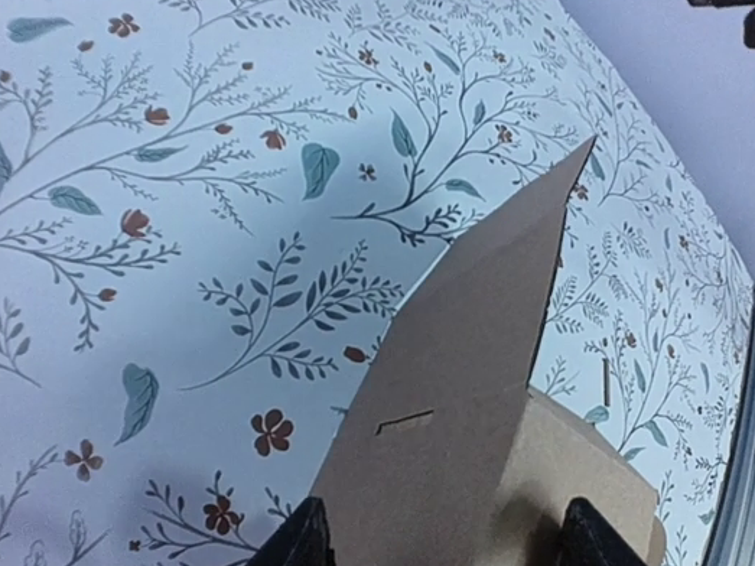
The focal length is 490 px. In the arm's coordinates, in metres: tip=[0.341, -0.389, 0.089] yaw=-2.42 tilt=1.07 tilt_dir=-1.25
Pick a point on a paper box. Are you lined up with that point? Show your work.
Paper box: pixel (454, 469)
Where the gripper would land if lowered vertically: (446, 525)
Error right in the picture ≈ 0.003 m
Error up in the picture ≈ 0.012 m
Picture right, in the arm's axes = (cos(yaw), sin(yaw)) = (cos(-2.42), sin(-2.42)) = (-0.751, -0.661)
Picture up, in the arm's axes = (-sin(yaw), cos(yaw)) = (0.661, -0.751)
Move = error right * picture right + error up * picture up = 0.003 * (-0.751, -0.661) + 0.012 * (0.661, -0.751) = (0.006, -0.011) m
Target = tip + move = (0.341, -0.389) + (0.006, -0.011) = (0.347, -0.400) m
Distance to move = sqrt(0.006^2 + (-0.011)^2) = 0.013 m
Lined up (within 0.02 m)? 0.013 < 0.02, so yes
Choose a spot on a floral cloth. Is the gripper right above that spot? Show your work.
Floral cloth: pixel (249, 127)
Where the gripper would land if lowered vertically: (446, 525)
Error right in the picture ≈ -0.050 m
Error up in the picture ≈ 0.158 m
Picture right, in the arm's axes = (cos(yaw), sin(yaw)) = (cos(-2.42), sin(-2.42)) = (-0.751, -0.661)
Picture up, in the arm's axes = (-sin(yaw), cos(yaw)) = (0.661, -0.751)
Move = error right * picture right + error up * picture up = -0.050 * (-0.751, -0.661) + 0.158 * (0.661, -0.751) = (0.142, -0.086) m
Target = tip + move = (0.341, -0.389) + (0.142, -0.086) = (0.483, -0.475) m
Distance to move = sqrt(0.142^2 + (-0.086)^2) = 0.166 m
Lined up (within 0.02 m)? 0.166 >= 0.02, so no
